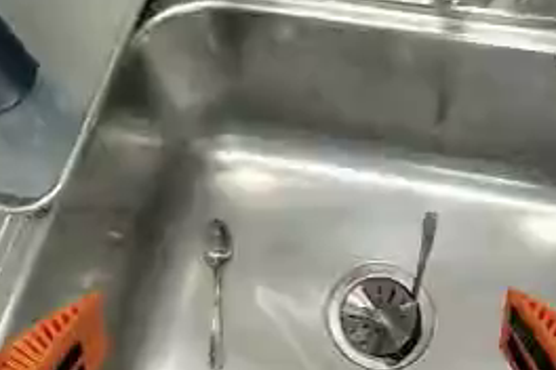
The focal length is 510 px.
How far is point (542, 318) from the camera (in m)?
0.154
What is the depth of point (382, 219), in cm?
57.5
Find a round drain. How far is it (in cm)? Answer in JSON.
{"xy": [380, 326], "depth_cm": 53.4}
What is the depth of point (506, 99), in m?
0.470
